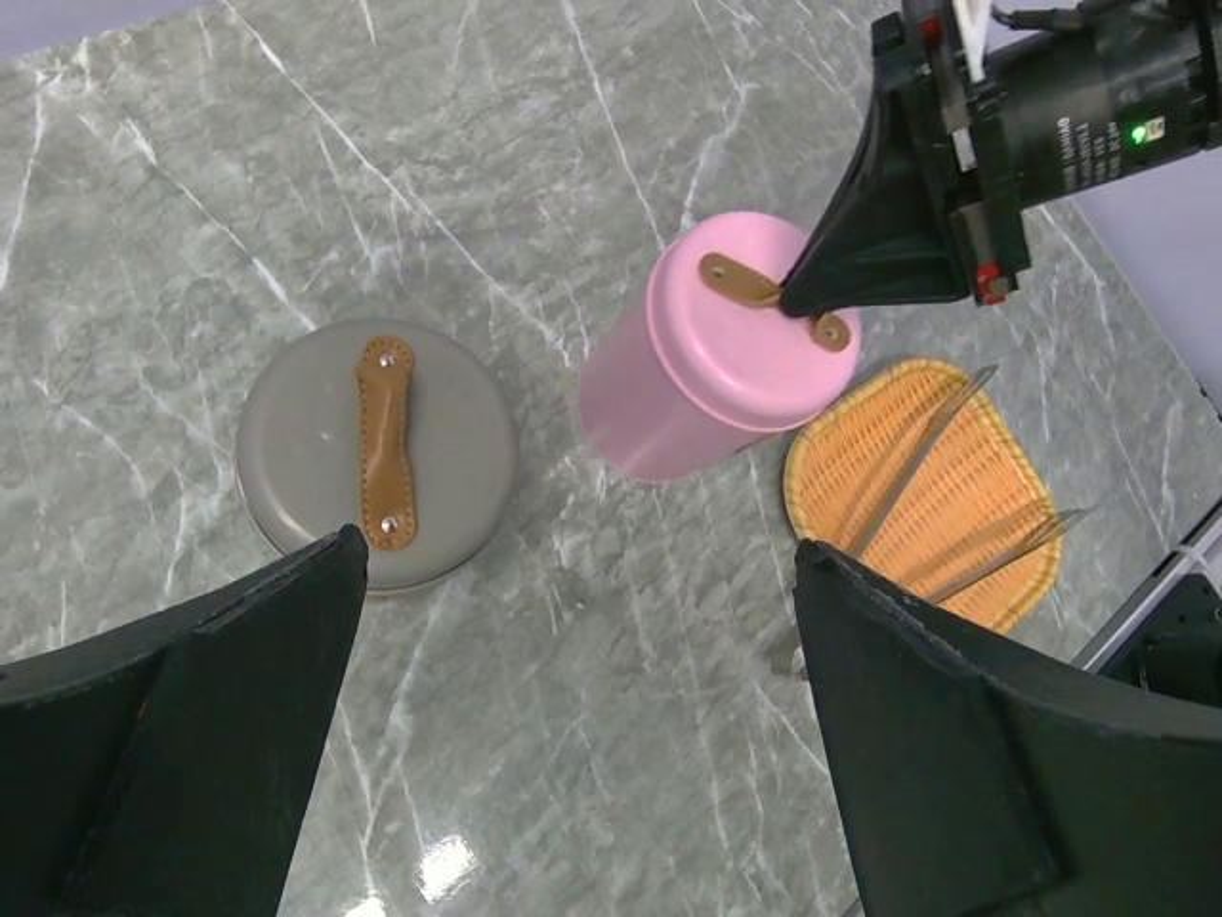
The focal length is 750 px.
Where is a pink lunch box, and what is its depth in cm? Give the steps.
Position in the image: (686, 383)
Opposite edges: (653, 274), (764, 436)
Span in pixels = sqrt((764 - 653)^2 + (436 - 274)^2) = 196 px
Physical span: about 9.2 cm
Distance from the camera = focal length * physical span / span in pixels = 750 * 9.2 / 196 = 35.2 cm
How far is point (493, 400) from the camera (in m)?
0.303
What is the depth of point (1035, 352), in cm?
62.1
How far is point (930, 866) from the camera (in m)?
0.086
